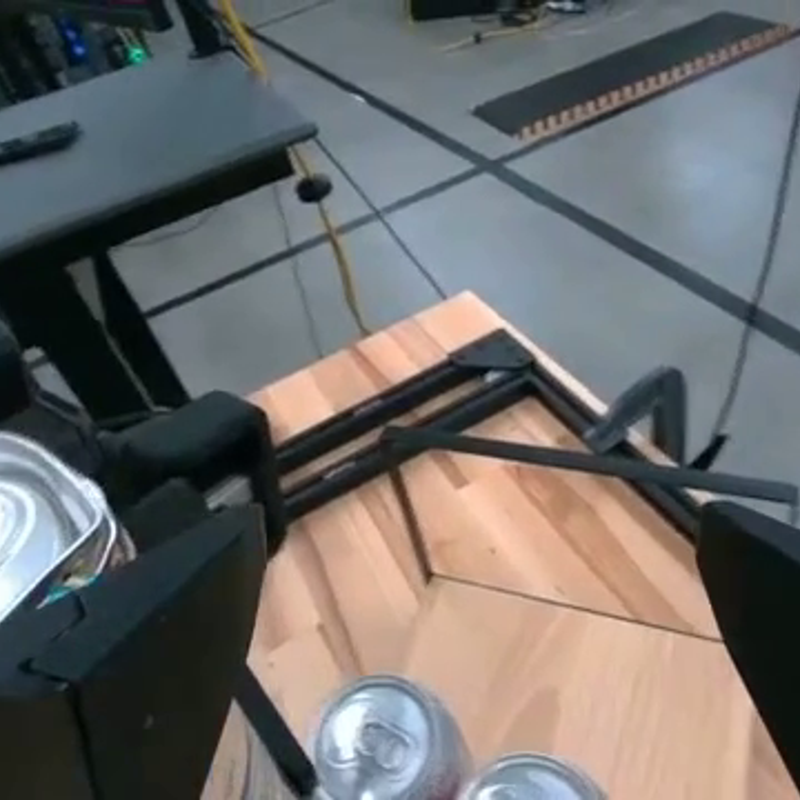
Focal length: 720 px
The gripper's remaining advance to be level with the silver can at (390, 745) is 114 mm.
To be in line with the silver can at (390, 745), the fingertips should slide 23 mm left.
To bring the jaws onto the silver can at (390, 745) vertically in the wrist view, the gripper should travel 161 mm down.
